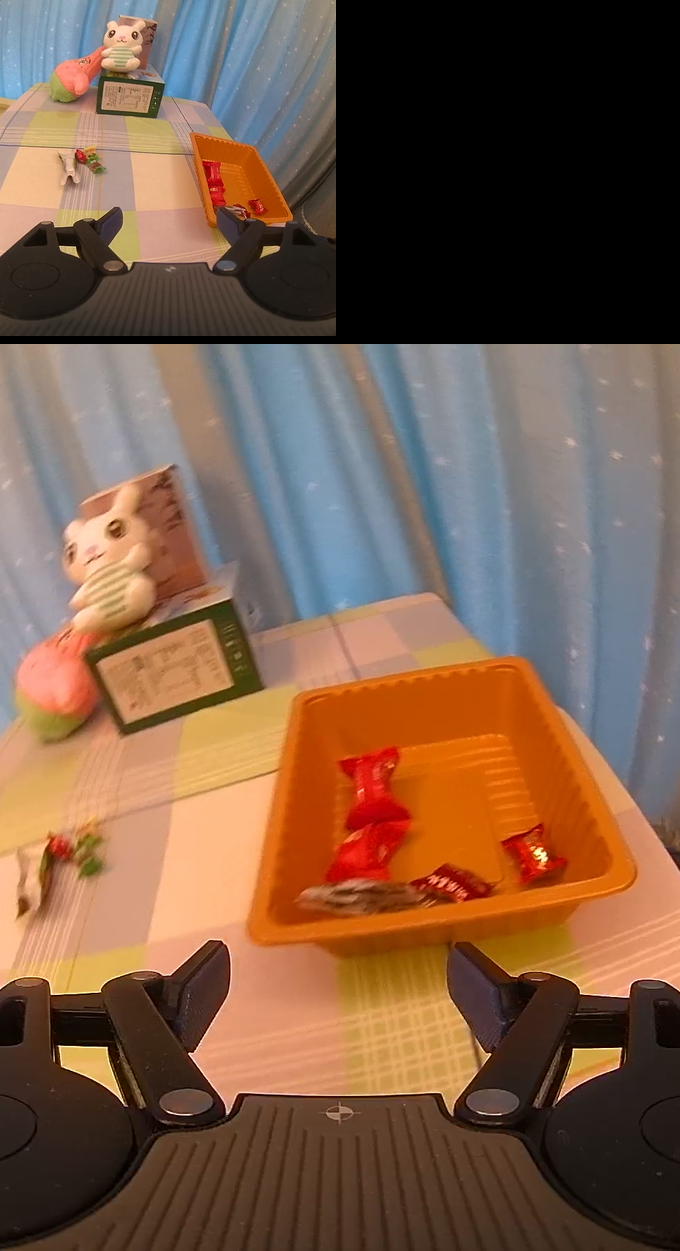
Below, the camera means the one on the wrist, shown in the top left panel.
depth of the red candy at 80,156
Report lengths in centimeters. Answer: 39.9
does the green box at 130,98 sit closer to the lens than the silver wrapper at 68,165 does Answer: no
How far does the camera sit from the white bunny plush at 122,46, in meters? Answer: 0.482
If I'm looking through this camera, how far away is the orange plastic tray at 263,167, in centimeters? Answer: 48.0
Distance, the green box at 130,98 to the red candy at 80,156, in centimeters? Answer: 26.2
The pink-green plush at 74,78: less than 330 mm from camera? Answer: no
